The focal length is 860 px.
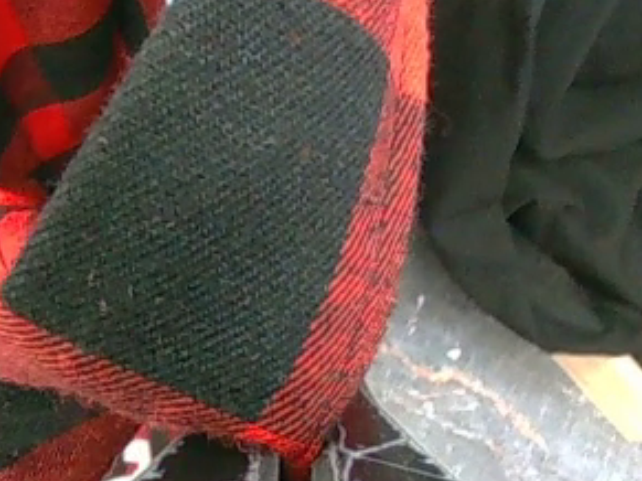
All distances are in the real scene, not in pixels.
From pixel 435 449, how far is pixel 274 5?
1.892 ft

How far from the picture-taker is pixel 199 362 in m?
0.088

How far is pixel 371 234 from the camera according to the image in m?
0.097

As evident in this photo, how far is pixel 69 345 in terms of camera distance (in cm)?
8.5

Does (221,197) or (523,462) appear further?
(523,462)

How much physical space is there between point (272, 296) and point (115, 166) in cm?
2.1

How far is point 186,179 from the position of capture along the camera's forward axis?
8.3 centimetres

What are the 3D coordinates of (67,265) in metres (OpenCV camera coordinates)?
(-0.024, 0.002, 0.082)

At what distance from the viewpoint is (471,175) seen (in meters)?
0.459

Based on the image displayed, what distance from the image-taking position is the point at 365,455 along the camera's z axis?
9.1cm

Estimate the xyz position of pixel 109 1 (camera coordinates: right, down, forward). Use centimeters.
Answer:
(-5.5, -6.2, 22.3)

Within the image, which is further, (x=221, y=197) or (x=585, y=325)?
(x=585, y=325)

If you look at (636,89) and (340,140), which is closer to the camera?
(340,140)

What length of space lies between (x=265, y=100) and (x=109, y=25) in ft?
0.523

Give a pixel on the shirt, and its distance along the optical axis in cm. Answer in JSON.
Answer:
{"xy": [223, 151], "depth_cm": 8.4}

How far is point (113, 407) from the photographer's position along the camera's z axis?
0.092m

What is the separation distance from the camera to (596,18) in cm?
44.4

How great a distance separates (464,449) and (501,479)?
3.8 cm
